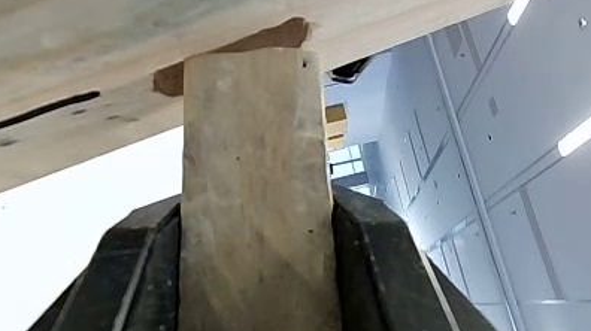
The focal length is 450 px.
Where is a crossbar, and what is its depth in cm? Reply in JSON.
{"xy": [255, 140], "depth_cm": 8.8}
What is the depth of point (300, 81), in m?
0.092
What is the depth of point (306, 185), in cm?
8.4
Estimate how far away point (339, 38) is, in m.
0.098
